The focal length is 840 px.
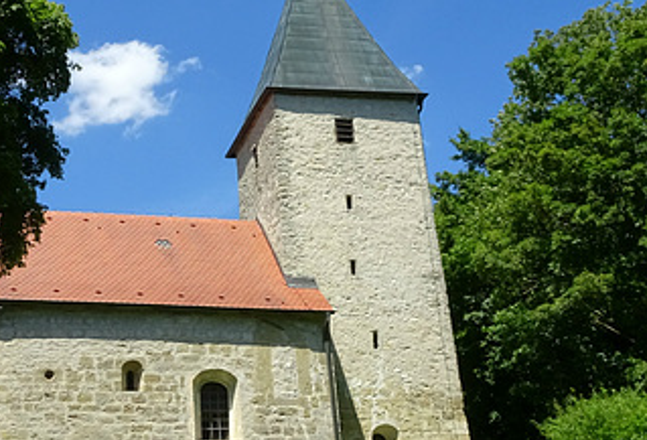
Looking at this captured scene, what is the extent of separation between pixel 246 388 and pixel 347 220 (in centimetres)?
550

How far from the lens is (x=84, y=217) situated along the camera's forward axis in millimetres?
20726

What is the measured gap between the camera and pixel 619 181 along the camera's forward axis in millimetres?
21087

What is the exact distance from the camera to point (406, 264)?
21.3 metres

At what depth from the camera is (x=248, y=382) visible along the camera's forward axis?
58.6 feet

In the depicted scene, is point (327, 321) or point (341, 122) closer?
point (327, 321)

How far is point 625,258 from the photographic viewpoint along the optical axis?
2101 cm

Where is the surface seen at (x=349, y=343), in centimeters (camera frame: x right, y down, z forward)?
(57, 290, 2001)

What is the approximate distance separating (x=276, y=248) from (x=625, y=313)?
27.3ft

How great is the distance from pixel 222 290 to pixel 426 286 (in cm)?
536

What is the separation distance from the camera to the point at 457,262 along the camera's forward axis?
24784mm

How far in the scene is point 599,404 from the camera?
16503 millimetres

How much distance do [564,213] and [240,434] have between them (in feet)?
30.9

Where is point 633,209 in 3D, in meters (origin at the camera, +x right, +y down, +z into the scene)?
(7.29, -0.25, 21.33)

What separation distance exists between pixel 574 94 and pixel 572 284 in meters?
5.61

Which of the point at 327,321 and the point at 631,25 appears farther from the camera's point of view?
the point at 631,25

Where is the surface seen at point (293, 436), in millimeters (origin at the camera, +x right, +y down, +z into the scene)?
(-663, 4536, 17680)

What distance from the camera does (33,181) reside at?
11680 millimetres

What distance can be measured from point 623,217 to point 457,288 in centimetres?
551

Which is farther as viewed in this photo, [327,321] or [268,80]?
[268,80]

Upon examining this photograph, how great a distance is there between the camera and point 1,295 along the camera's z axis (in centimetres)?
1645
